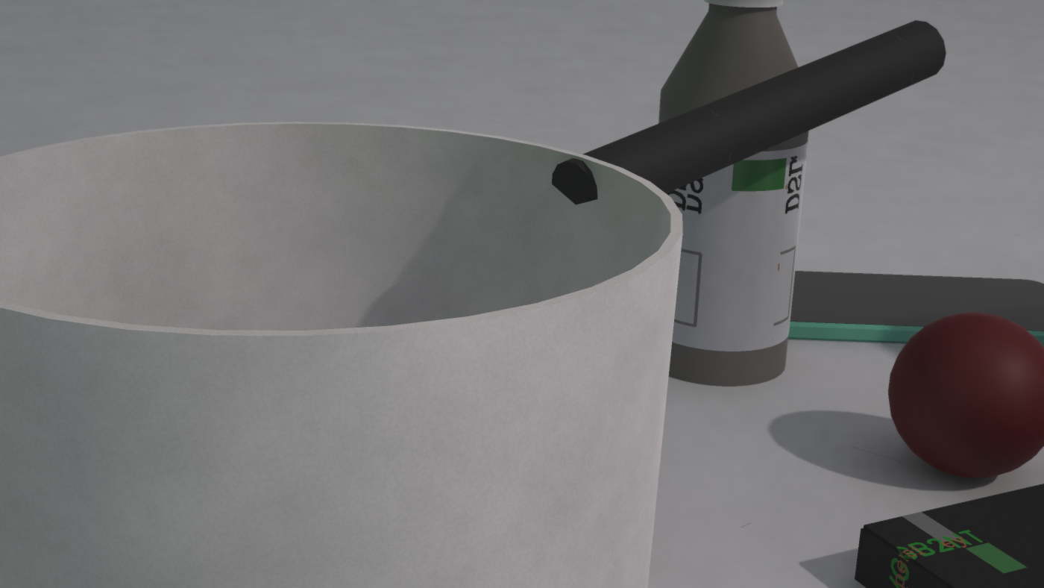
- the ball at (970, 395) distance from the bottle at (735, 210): 120 millimeters
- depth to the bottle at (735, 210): 532 millimeters
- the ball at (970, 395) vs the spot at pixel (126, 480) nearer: The spot at pixel (126, 480)
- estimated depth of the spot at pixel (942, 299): 641 millimeters
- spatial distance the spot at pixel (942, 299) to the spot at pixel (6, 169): 420 millimeters
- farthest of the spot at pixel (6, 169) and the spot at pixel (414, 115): The spot at pixel (414, 115)
